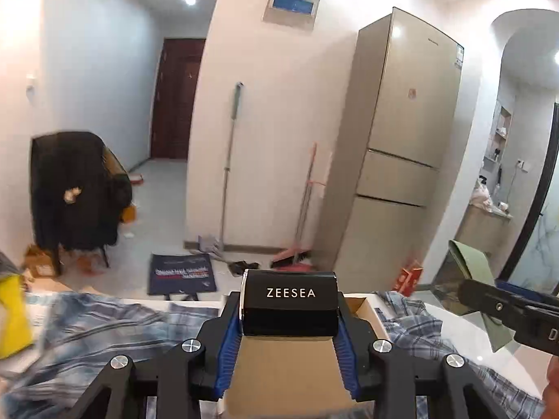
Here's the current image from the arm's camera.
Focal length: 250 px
How far from the camera would you say the plaid cloth at [88, 328] is, in centimetres? About 24.4 centimeters.
How far from the camera would you say the small black ZEESEA box at [281, 304] is, in centimetres? About 9.9 centimeters.
How far from the camera would you say the cardboard box at [290, 380] is, in centimetres? About 29.3 centimeters.
What's the end-to-end length of the small black ZEESEA box at [281, 304], in centimetres? About 4.0 centimeters.
Length of the straight line joining the plaid cloth at [88, 328] and the cardboard box at [290, 380], in centimetres? About 28.8 centimeters.
